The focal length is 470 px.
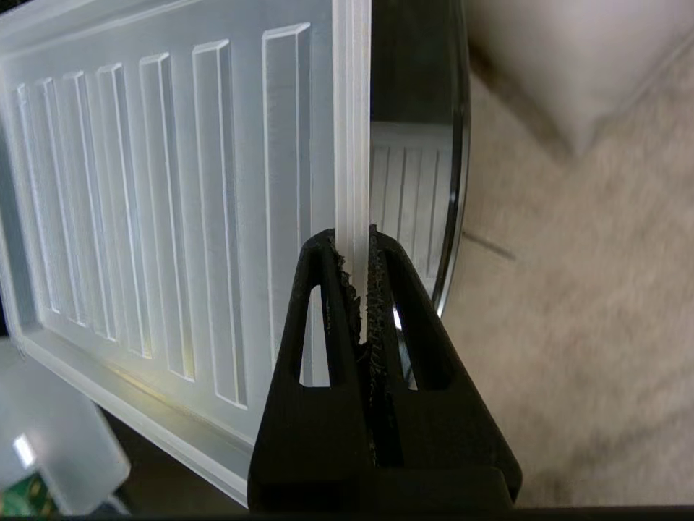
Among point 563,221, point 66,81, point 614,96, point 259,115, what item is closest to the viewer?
point 259,115

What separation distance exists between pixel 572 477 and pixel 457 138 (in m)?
0.609

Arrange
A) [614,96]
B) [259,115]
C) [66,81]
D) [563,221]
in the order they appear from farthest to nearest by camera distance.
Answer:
1. [563,221]
2. [614,96]
3. [66,81]
4. [259,115]

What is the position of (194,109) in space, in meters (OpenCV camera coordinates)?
(-0.065, -0.064, 0.194)

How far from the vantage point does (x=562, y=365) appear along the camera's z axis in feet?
2.233

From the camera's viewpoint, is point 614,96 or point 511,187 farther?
point 511,187

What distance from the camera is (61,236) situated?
27.5 cm

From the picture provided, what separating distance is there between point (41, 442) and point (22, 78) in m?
0.279

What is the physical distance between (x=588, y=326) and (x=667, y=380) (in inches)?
4.47

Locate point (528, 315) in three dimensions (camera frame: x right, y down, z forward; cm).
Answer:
(25.7, 7.9, 68.8)

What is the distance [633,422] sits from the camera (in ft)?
2.171

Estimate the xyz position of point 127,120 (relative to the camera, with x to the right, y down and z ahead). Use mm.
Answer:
(-107, -68, 218)

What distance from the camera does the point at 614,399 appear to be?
666mm

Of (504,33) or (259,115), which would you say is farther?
(504,33)

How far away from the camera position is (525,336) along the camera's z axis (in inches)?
27.29

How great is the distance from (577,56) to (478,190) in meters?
0.208

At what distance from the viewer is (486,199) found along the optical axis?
0.687 meters

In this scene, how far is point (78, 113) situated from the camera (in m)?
0.240

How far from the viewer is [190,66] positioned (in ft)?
0.622

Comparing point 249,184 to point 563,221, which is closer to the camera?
point 249,184

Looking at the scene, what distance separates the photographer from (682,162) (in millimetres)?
612

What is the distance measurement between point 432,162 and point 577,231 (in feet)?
1.426

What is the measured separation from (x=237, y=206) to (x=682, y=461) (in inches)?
28.54
